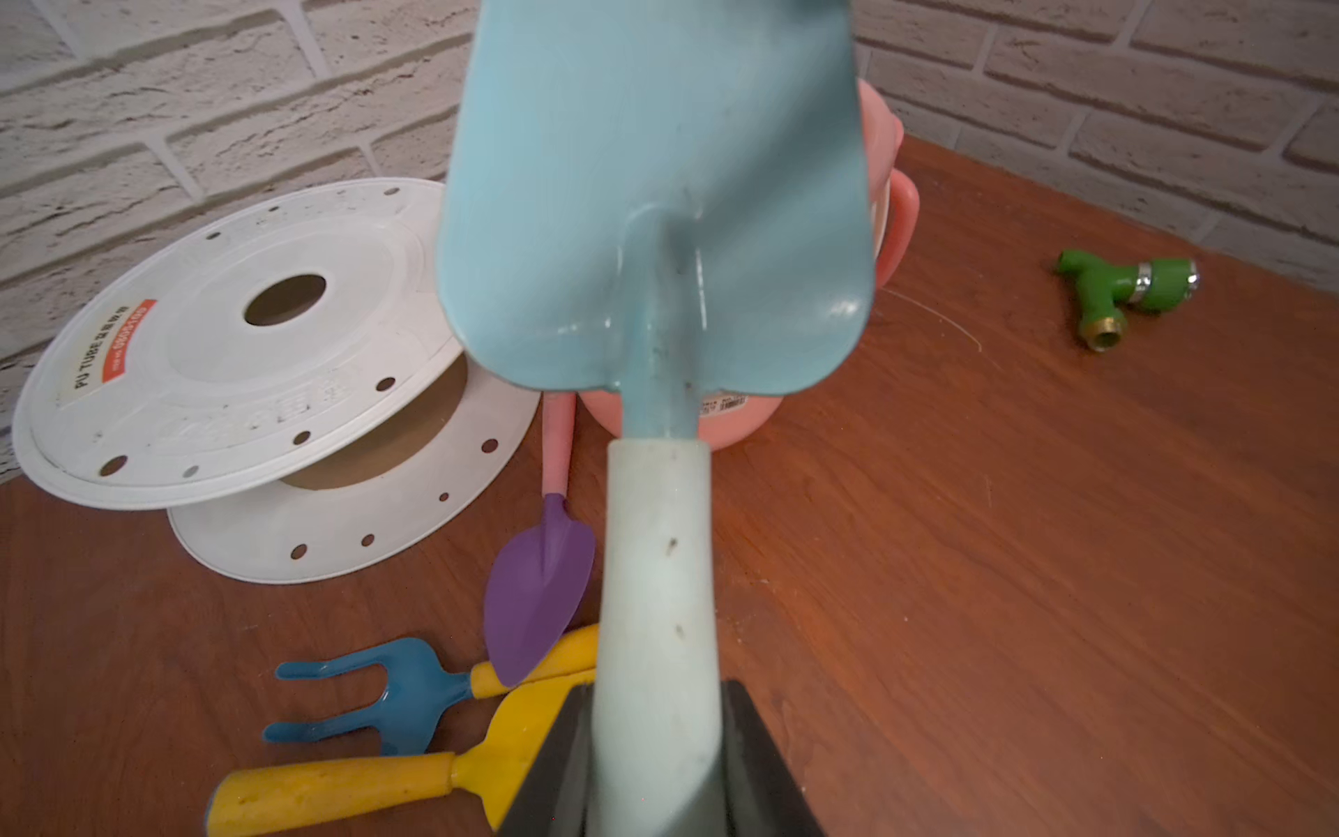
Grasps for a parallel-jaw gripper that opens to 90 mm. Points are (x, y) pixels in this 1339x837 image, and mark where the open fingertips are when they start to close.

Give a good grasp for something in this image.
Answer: [[1060, 296], [1188, 308]]

